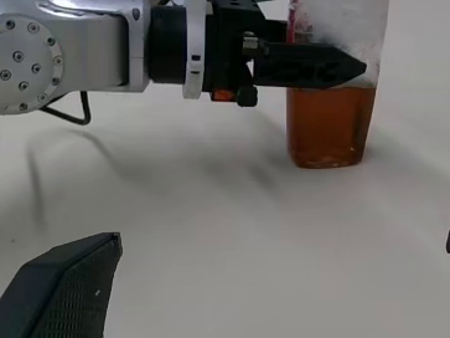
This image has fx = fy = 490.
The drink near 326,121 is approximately 2.2 inches in width.
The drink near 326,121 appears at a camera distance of 13.4 inches.
